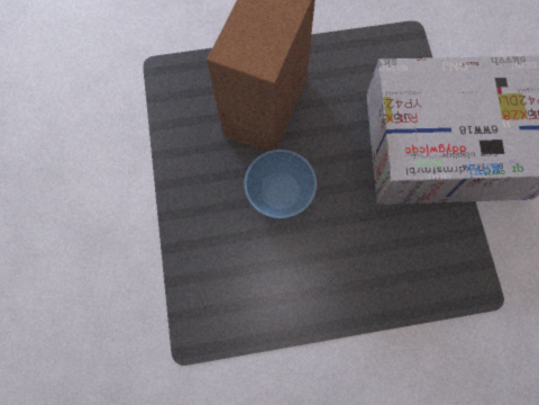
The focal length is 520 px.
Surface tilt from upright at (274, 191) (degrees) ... 90°
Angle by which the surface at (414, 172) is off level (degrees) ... 0°
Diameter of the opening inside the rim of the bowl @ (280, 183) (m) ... 0.078 meters
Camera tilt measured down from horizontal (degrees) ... 72°
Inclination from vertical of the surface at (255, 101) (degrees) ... 0°
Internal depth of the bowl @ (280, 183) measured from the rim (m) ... 0.027 meters
